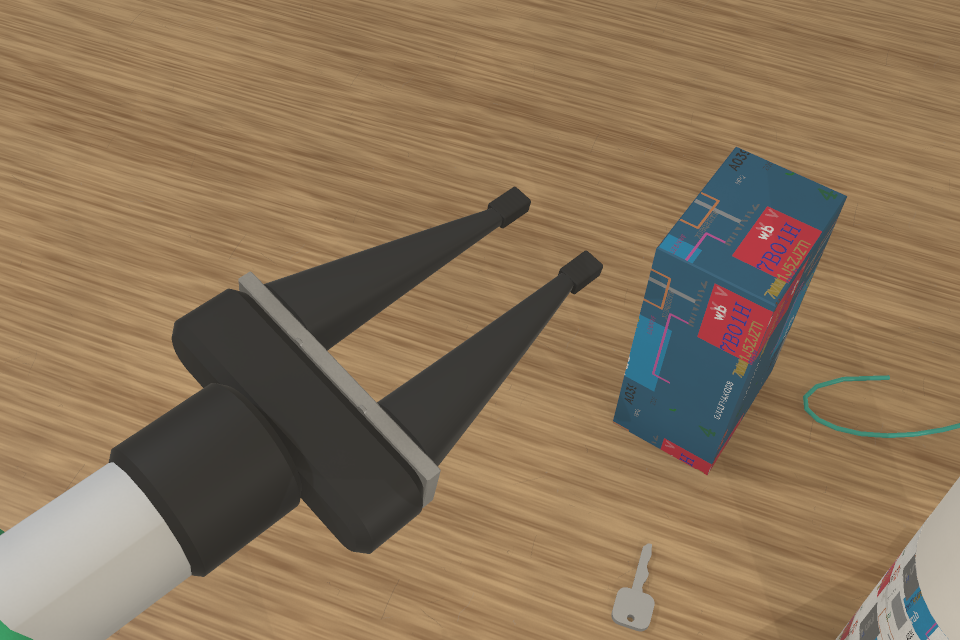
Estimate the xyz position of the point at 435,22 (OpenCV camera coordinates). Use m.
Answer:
(-0.036, -0.244, 0.882)

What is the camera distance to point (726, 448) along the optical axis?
63.6 centimetres

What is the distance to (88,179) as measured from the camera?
2.468 ft

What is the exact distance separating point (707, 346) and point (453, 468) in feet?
0.543

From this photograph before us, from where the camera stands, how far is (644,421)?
2.045 ft

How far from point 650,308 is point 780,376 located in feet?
0.519

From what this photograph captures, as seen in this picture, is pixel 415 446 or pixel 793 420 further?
pixel 793 420

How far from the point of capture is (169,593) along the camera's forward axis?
0.565 metres

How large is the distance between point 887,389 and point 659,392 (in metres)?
0.169

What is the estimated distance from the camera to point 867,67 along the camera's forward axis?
870 mm

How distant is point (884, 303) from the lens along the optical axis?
0.712 metres

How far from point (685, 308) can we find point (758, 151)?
306 millimetres

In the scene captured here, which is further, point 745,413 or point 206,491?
point 745,413

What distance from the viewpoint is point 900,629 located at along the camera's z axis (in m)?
0.433

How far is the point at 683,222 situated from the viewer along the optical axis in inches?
21.01

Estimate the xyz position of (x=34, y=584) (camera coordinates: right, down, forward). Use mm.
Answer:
(-127, 75, 306)

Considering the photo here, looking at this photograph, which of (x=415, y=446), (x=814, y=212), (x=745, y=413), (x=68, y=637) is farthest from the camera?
(x=745, y=413)
